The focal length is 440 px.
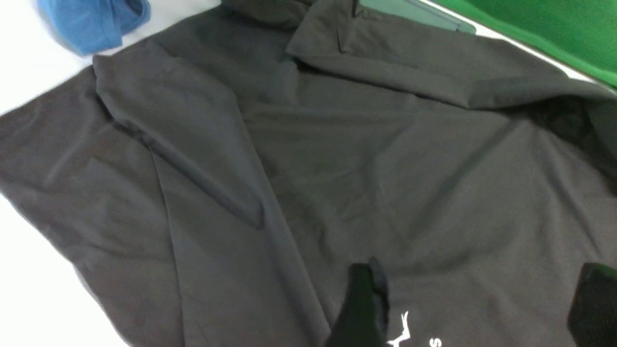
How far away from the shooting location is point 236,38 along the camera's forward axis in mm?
539

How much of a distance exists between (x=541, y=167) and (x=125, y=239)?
41.0 cm

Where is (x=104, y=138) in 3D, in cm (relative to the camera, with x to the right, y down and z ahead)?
(-22.1, -4.5, 45.5)

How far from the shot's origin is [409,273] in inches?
15.25

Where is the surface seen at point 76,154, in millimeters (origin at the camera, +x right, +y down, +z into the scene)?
(-243, -27, 443)

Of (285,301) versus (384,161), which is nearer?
(285,301)

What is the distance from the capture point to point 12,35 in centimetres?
53.5

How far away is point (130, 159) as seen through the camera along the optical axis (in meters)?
0.441

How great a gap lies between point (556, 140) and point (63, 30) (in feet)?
1.874

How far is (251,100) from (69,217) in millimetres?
213

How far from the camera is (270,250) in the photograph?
39.0 centimetres

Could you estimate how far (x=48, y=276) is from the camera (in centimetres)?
38.0

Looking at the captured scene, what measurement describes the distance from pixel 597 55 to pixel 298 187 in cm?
38.1

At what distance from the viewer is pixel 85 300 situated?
37.1cm

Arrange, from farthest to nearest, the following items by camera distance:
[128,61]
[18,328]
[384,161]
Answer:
[128,61], [384,161], [18,328]

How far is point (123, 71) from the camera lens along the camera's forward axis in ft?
1.650

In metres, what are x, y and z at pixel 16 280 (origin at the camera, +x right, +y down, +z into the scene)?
(-0.259, 0.085, 0.378)

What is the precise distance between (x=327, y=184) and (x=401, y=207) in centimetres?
7.5

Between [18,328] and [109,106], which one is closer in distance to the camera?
[18,328]

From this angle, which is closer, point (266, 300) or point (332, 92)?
point (266, 300)

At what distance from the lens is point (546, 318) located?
0.369m

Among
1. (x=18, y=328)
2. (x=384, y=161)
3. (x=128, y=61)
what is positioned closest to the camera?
(x=18, y=328)

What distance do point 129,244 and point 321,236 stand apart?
0.566 ft
